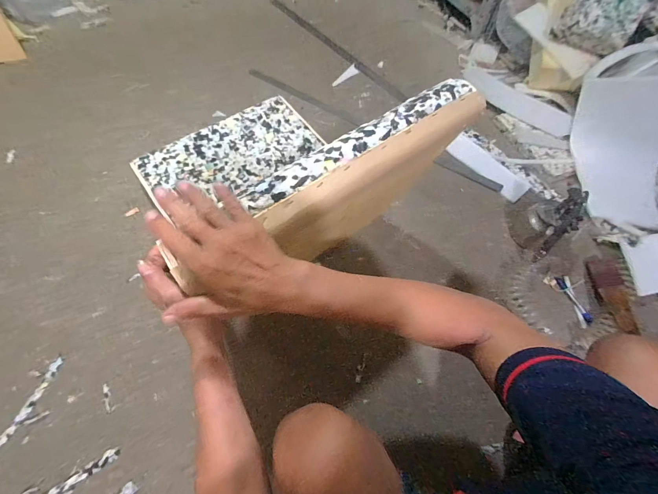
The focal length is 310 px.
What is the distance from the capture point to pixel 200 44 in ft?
4.513

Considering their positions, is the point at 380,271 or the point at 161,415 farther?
the point at 380,271

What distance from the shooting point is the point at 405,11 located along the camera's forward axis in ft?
5.142

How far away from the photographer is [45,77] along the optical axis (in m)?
1.222

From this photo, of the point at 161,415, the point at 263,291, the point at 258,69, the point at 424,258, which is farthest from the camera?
the point at 258,69

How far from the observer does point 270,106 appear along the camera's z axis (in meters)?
0.990

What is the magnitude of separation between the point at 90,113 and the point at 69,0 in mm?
709

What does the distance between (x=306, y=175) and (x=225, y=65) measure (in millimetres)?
1245

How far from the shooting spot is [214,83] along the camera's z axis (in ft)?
4.142

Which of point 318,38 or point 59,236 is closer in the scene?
point 59,236

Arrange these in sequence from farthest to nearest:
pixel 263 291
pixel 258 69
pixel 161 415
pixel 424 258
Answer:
pixel 258 69
pixel 424 258
pixel 161 415
pixel 263 291

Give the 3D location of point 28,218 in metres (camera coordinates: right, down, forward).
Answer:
(-0.882, -0.082, 0.910)

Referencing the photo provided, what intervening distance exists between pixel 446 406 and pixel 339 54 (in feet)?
4.358

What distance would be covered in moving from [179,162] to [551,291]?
1086mm

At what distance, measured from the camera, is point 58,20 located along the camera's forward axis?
1345 mm

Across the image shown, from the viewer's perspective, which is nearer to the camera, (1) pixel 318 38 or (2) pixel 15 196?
(2) pixel 15 196

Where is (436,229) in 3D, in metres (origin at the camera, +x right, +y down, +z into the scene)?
(0.331, -0.054, 0.955)

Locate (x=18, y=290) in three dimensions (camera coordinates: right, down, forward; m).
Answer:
(-0.809, 0.114, 0.808)

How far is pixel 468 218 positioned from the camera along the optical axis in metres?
0.970

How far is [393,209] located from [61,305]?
93.2 cm

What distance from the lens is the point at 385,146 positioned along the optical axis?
41.7cm

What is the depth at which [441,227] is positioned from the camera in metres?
0.959

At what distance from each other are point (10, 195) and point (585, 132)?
184.0 centimetres
